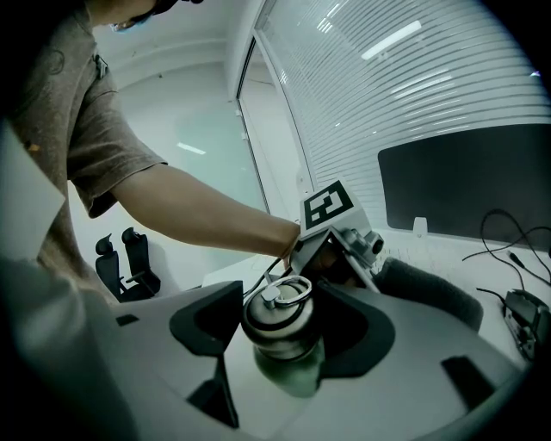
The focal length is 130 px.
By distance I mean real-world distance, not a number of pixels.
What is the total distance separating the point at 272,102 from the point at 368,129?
2179 millimetres

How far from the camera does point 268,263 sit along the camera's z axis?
40.9 cm

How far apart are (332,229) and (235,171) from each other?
5.001ft

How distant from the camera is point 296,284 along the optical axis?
9.1 centimetres

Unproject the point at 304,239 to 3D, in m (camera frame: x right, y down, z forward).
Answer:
(0.028, 0.021, 0.135)

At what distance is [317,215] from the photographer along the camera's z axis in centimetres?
13.9

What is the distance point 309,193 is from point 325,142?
0.904 ft

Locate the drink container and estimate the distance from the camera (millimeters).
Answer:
[280, 331], 58 millimeters

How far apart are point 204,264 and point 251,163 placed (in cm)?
133.4

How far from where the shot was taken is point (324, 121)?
0.462 m

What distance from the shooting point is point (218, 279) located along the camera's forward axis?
1.291 ft

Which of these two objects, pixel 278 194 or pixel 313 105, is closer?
pixel 313 105

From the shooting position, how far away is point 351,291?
63 millimetres

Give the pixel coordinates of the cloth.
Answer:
(426, 294)

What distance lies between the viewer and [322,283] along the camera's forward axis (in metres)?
0.080

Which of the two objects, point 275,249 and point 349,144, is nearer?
point 275,249

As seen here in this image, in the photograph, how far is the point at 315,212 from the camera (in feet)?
0.473

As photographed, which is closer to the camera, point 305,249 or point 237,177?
point 305,249

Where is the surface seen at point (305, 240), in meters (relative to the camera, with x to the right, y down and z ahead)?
(0.029, 0.023, 0.135)
